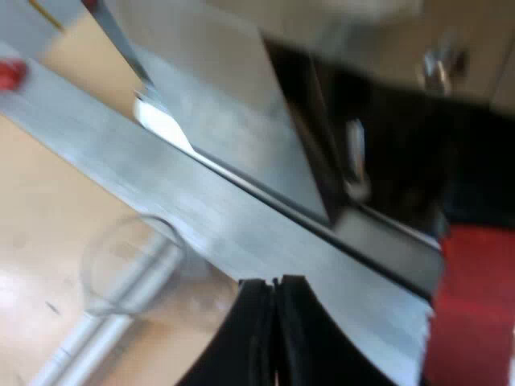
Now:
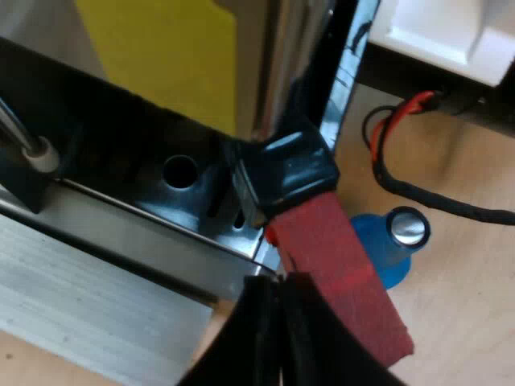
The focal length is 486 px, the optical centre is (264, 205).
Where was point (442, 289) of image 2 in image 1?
out of view
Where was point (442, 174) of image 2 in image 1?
out of view
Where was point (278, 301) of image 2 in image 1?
on the gripper
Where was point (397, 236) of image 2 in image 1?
out of view
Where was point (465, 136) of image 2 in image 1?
out of view
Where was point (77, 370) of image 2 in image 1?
hidden
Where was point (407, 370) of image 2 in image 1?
out of view
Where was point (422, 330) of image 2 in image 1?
out of view
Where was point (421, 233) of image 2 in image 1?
out of view
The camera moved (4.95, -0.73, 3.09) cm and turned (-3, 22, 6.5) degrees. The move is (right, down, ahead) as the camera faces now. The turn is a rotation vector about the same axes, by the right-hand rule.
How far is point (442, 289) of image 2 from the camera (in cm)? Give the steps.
In image 1: out of view, so can't triangulate
Estimated depth ~ 31.8 cm
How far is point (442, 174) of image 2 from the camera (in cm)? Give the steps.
In image 1: out of view, so can't triangulate
Estimated depth ~ 34.3 cm
